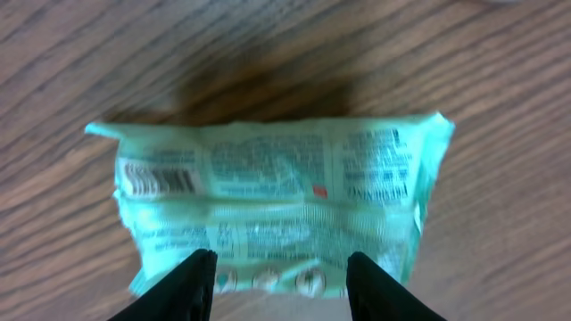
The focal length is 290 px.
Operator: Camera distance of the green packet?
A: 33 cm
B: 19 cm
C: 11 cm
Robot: C: 11 cm
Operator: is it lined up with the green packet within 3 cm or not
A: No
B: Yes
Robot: B: Yes
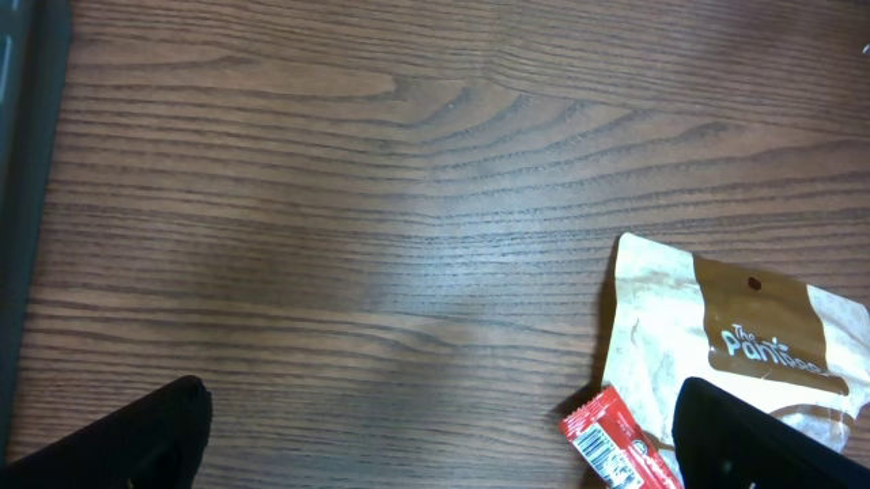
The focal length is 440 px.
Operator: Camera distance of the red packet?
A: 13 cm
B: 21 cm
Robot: B: 21 cm
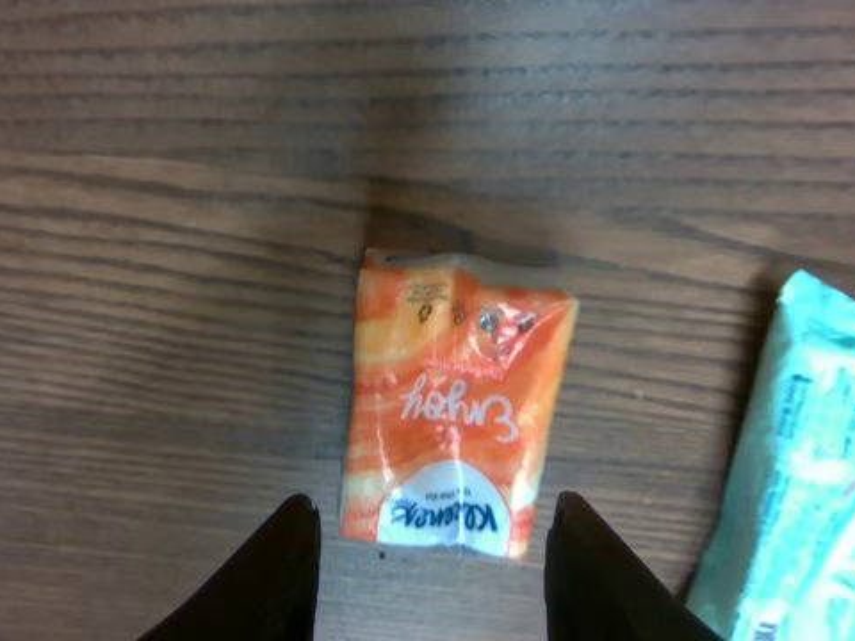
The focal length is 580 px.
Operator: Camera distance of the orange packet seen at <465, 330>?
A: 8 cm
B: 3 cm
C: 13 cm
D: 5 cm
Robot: C: 13 cm
